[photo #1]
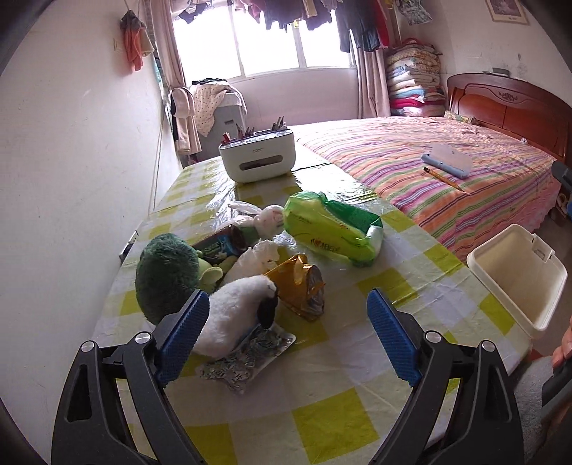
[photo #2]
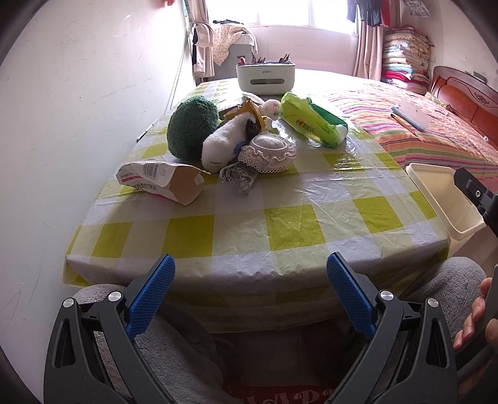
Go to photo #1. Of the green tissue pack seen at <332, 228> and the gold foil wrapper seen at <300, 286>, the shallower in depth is the gold foil wrapper.
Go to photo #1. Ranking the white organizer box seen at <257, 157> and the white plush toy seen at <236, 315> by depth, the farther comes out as the white organizer box.
